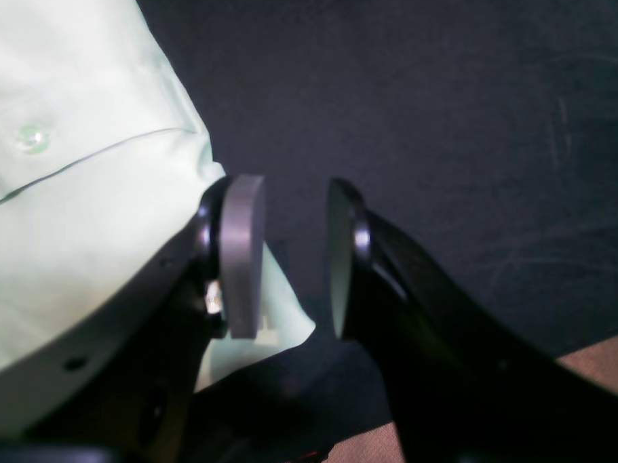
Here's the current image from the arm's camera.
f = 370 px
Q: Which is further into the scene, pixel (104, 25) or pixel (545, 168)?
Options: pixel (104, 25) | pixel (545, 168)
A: pixel (545, 168)
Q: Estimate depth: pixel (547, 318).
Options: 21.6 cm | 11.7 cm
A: 21.6 cm
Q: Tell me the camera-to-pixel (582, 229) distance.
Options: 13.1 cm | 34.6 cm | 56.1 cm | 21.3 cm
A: 21.3 cm
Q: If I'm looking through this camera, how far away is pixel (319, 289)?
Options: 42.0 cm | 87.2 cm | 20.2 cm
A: 20.2 cm
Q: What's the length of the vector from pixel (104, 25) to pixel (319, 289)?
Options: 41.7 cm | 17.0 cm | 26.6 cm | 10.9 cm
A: 17.0 cm
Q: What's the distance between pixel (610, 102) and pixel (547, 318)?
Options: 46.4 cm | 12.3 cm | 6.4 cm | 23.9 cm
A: 12.3 cm
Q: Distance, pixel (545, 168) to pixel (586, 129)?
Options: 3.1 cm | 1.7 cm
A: 3.1 cm
